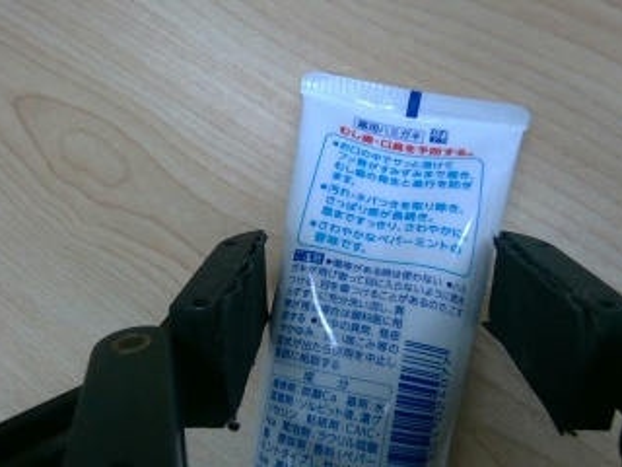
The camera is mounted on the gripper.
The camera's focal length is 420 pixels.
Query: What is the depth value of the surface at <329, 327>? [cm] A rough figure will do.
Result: 10 cm
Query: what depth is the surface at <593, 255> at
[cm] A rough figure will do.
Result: 11 cm
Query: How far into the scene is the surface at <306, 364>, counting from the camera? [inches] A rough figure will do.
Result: 4 in
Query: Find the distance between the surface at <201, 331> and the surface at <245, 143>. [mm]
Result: 70 mm
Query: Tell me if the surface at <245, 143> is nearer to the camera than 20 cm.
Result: yep
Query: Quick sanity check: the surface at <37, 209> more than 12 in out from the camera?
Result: nope
